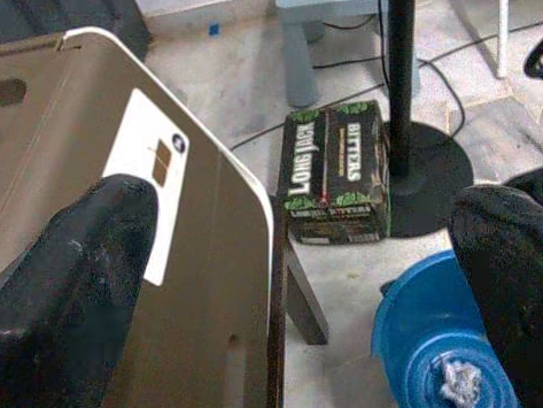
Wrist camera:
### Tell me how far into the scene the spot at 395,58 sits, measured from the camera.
0.731 m.

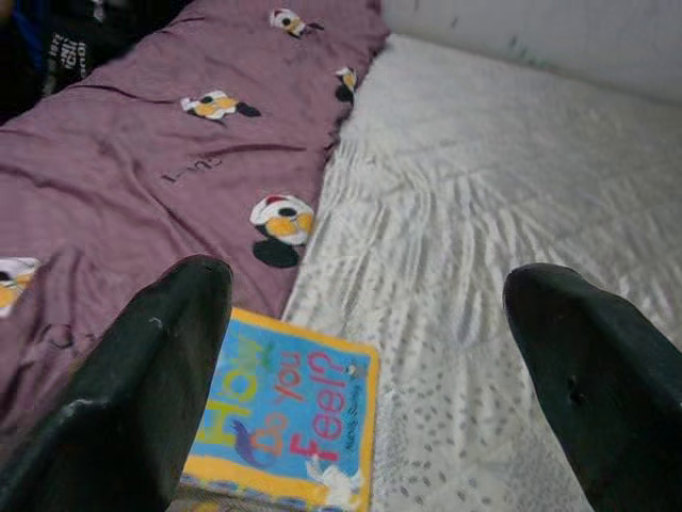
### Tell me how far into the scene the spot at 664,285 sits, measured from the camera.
0.634 m.

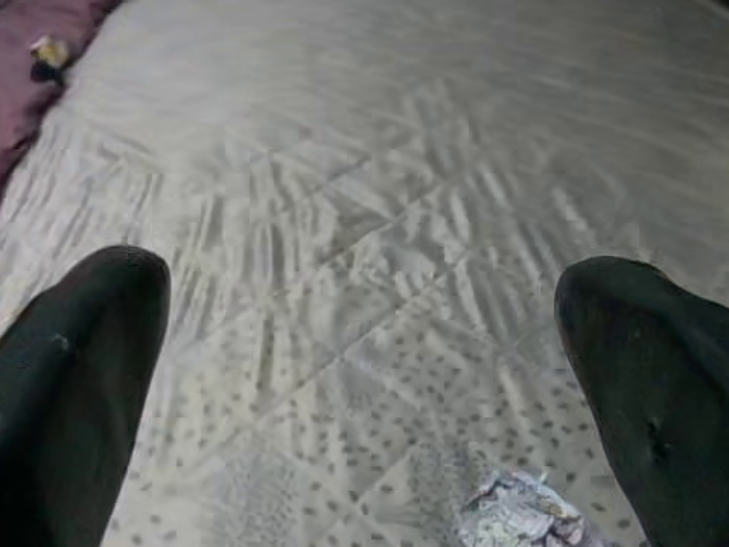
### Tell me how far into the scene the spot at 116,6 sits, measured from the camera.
1.145 m.

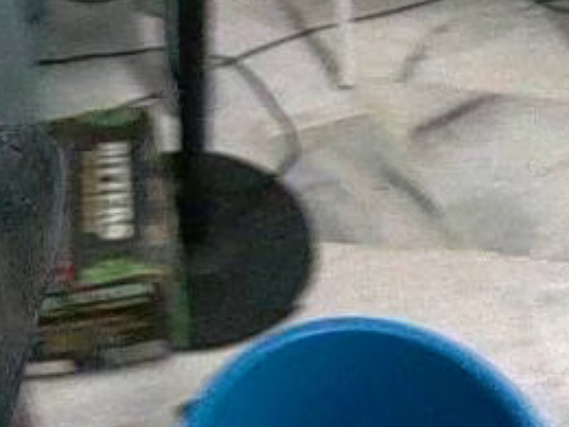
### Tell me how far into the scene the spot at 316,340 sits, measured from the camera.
0.716 m.

